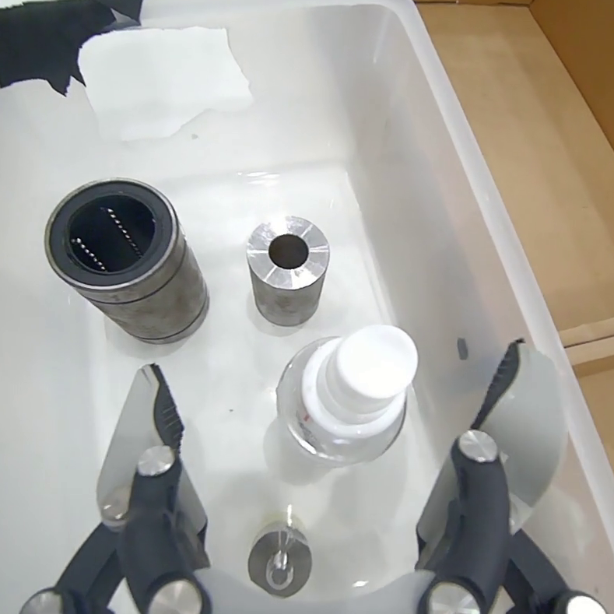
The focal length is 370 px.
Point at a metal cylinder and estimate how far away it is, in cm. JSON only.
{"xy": [117, 242], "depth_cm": 17.0}
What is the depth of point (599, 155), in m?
0.27
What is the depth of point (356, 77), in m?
0.19
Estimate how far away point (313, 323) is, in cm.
21.6
